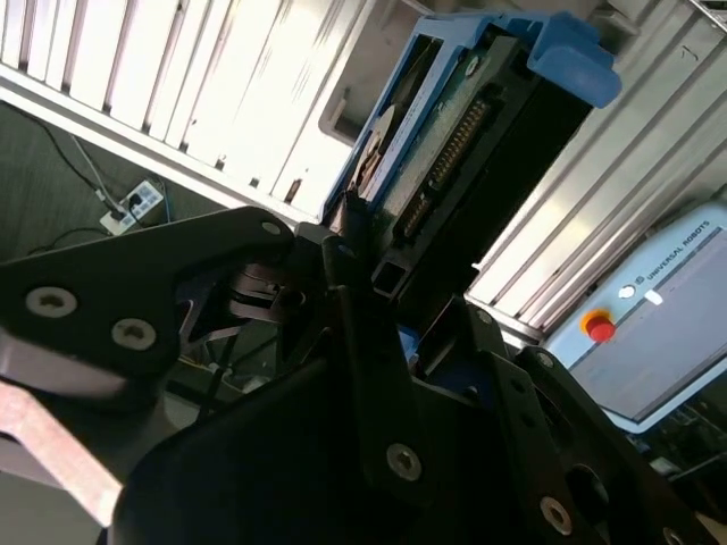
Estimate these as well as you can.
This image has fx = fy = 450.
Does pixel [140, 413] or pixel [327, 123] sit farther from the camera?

Pixel [327, 123].

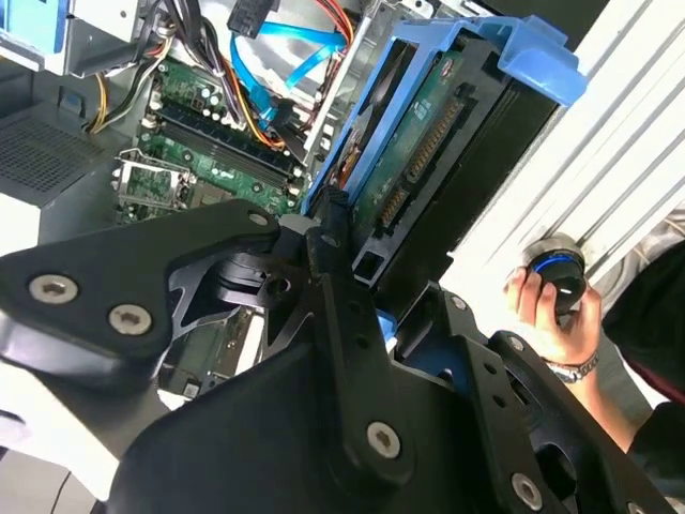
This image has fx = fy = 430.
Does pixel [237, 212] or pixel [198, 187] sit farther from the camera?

Pixel [198, 187].

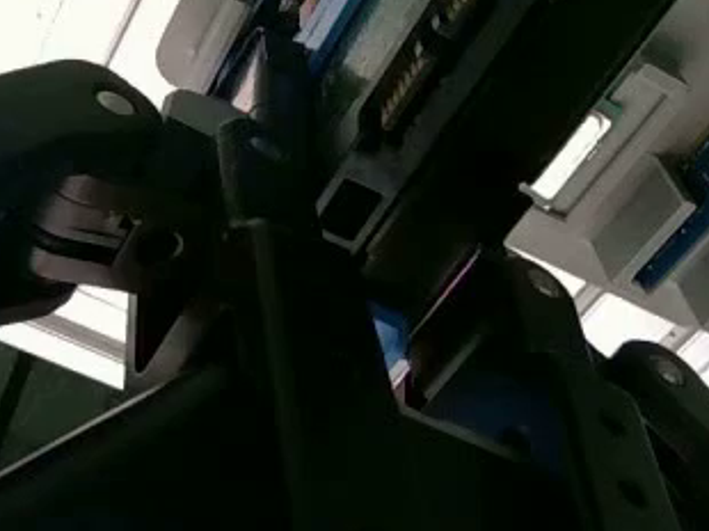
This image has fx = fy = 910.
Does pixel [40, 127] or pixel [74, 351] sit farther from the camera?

Pixel [74, 351].

